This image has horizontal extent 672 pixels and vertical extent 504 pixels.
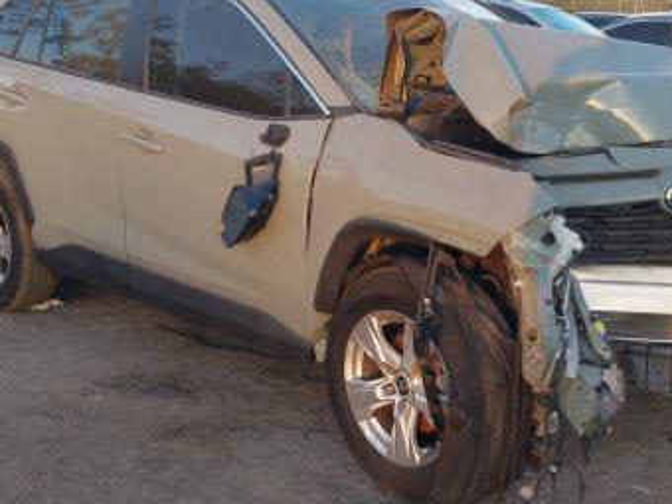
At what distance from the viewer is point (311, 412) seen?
4862mm

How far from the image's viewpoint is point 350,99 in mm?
4274

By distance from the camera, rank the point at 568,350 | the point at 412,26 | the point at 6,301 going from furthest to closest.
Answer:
the point at 6,301 > the point at 412,26 > the point at 568,350

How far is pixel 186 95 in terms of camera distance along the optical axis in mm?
4816

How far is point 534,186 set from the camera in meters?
3.53

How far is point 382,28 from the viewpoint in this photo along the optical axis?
188 inches

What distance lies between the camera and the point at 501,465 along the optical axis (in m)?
3.65

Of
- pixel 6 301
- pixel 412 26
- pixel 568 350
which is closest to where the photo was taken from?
pixel 568 350

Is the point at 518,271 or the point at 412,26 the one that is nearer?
the point at 518,271

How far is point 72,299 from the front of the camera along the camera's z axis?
252 inches

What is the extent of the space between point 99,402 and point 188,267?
0.72 meters

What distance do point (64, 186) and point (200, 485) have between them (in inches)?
75.2

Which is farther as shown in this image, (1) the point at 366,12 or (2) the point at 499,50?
(1) the point at 366,12

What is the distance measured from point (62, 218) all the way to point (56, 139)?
383mm

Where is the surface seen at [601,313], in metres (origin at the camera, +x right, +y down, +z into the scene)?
(0.91, 0.21, 3.86)

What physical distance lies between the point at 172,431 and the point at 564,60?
2154 mm

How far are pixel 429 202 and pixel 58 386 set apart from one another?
2.19 metres

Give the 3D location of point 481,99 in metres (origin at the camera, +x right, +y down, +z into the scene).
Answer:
(0.51, -0.53, 3.93)

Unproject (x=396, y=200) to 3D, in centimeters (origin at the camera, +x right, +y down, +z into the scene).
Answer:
(21, -18, 391)

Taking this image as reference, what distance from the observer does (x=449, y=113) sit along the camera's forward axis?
419 cm

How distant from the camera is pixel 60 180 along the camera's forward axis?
547 cm

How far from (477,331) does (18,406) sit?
2.25 m

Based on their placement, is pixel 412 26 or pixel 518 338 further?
pixel 412 26
